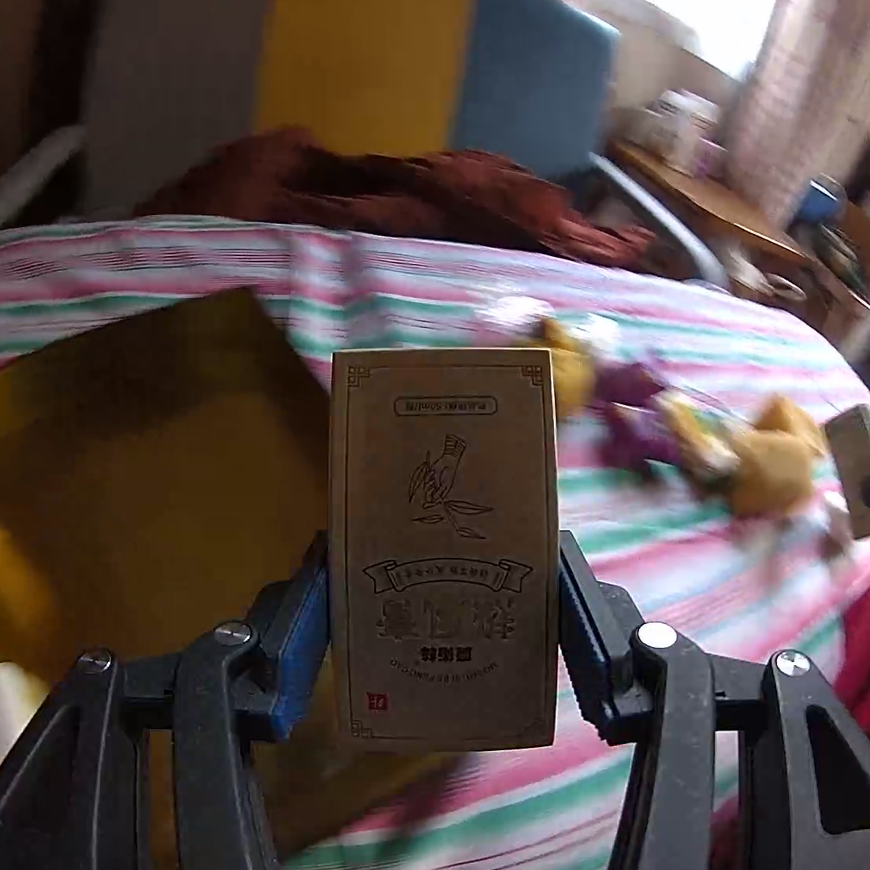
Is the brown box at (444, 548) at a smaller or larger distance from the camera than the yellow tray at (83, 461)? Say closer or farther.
closer
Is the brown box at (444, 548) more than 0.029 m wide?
Yes
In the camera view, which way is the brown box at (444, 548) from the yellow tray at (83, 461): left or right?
right
